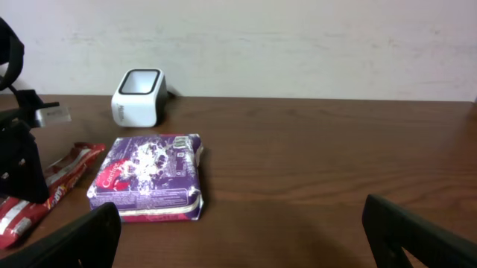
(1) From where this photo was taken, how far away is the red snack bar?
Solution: 27.2 cm
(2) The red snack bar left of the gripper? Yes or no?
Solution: yes
